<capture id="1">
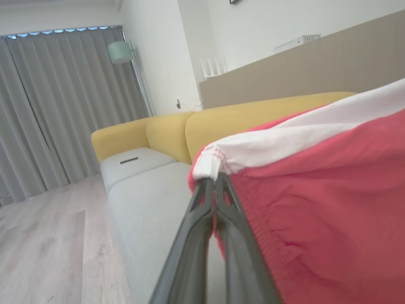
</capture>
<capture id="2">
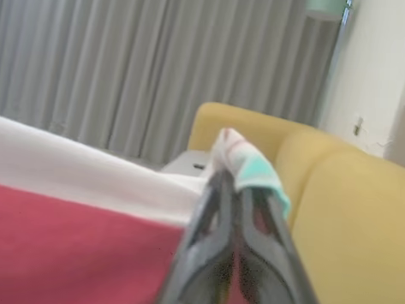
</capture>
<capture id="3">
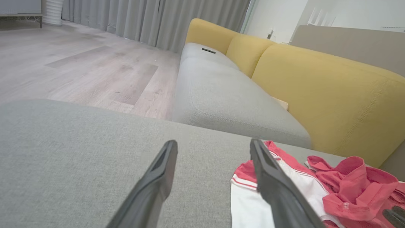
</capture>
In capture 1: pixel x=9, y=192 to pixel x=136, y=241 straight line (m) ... 3.2
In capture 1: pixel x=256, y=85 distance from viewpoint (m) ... 1.2
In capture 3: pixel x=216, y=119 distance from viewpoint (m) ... 0.6
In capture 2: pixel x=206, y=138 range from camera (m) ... 2.9
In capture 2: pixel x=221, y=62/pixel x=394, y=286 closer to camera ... pixel x=394, y=286
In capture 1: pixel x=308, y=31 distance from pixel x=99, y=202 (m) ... 2.2
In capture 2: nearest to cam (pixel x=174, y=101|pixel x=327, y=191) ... pixel x=327, y=191
